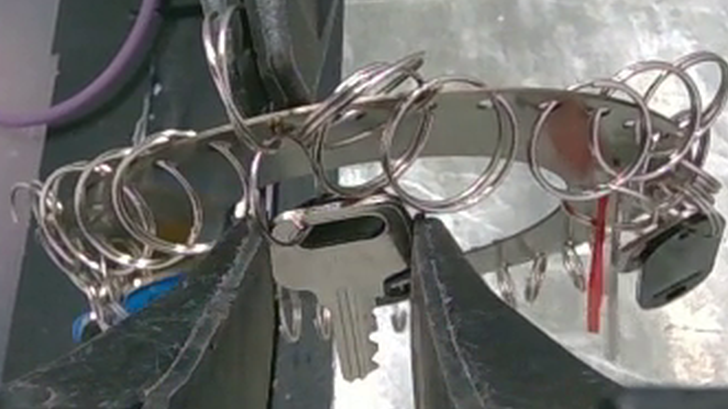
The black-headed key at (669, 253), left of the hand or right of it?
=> right
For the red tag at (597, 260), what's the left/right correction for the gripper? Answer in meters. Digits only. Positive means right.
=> 0.055
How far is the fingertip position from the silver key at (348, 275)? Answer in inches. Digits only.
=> 0.5
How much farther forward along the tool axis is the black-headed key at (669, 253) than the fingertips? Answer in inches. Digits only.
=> 0.8
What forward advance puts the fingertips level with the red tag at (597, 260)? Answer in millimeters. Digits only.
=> 18
